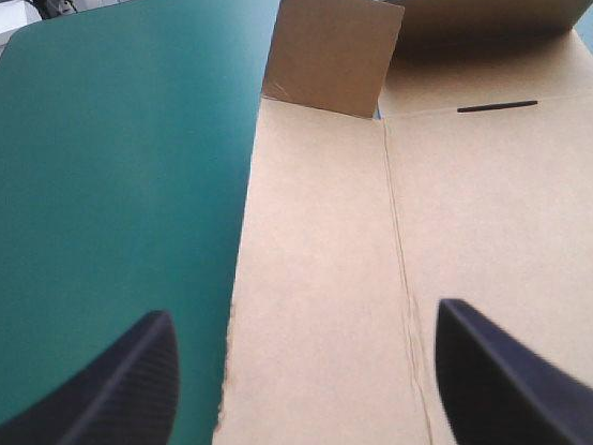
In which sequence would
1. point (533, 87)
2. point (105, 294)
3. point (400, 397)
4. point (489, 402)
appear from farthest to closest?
point (533, 87) → point (105, 294) → point (400, 397) → point (489, 402)

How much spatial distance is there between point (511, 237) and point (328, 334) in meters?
0.13

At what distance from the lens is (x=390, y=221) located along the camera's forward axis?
0.35 m

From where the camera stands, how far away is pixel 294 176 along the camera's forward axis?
1.232 feet

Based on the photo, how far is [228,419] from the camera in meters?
0.27

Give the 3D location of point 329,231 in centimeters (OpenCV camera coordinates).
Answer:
(2.2, 0.6, 35.0)

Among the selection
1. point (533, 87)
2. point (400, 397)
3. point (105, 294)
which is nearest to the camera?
point (400, 397)

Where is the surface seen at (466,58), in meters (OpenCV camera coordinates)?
(0.152, -0.147, 0.471)

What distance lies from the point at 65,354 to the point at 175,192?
138 millimetres

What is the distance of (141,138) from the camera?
0.46 m

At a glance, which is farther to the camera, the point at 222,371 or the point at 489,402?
the point at 222,371

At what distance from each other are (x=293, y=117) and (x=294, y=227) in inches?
4.36

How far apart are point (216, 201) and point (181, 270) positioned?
65 millimetres

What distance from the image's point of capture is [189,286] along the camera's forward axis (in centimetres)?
33.8

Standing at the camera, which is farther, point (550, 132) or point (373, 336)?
point (550, 132)

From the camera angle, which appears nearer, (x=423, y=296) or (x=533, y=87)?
(x=423, y=296)

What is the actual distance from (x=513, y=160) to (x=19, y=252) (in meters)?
0.36

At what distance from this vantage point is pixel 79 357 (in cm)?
31.4

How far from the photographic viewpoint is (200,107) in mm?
476

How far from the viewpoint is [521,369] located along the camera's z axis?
0.285ft

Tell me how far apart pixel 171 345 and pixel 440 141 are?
32.9 cm

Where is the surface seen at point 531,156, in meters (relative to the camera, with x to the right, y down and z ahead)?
(0.167, -0.047, 0.377)

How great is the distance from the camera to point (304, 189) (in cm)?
37.0
